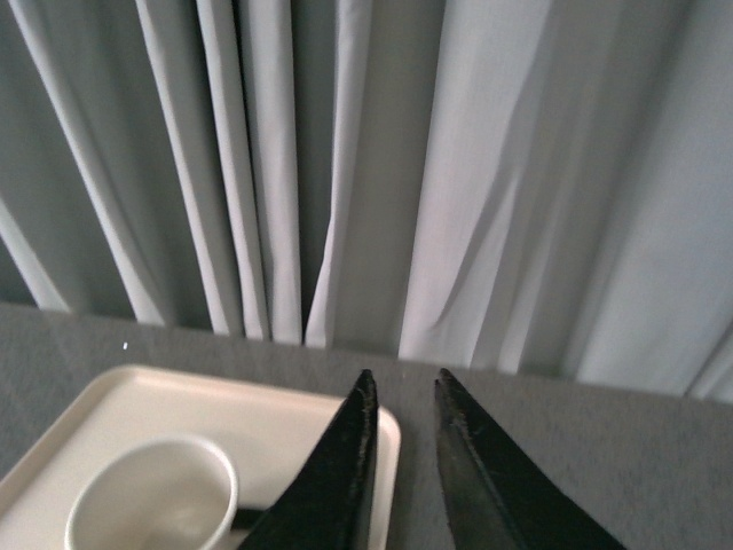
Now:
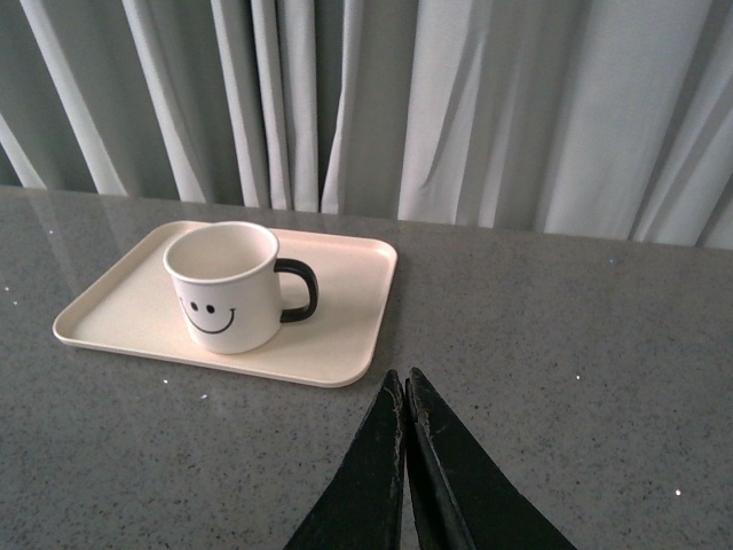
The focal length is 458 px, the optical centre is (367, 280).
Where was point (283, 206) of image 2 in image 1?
[259, 335]
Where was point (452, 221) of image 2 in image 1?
[467, 364]
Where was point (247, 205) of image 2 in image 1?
[216, 332]
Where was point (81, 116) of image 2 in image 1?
[9, 228]
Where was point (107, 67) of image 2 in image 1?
[42, 171]
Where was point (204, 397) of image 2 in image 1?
out of view
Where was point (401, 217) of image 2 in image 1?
[403, 355]
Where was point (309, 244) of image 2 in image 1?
[290, 406]
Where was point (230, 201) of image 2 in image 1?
[197, 321]
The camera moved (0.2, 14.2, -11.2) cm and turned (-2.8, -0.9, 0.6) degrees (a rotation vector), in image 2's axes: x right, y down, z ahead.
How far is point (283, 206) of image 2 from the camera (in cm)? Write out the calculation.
Match in image 1: (259, 335)
Lens distortion: small
Corrected for the turn = (259, 335) rotated by (2.8, 0.9, -0.6) degrees = (268, 313)
Parallax in y = 313 - 206 = 107 px
Pixels from centre = 313 - 280 = 33 px
Depth = (focal length * move down - pixels from centre * move ahead) / parallax = (458 * 14.2 - 33 * (-11.2)) / 107 = (6503.6 - (-369.6)) / 107 = 6873.2 / 107 = 64.2 cm
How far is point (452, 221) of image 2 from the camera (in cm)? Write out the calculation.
Match in image 1: (467, 364)
Lens distortion: small
Corrected for the turn = (467, 364) rotated by (2.8, 0.9, -0.6) degrees = (475, 340)
Parallax in y = 340 - 221 = 119 px
Pixels from centre = 340 - 280 = 60 px
Depth = (focal length * move down - pixels from centre * move ahead) / parallax = (458 * 14.2 - 60 * (-11.2)) / 119 = (6503.6 - (-672)) / 119 = 7175.6 / 119 = 60.3 cm
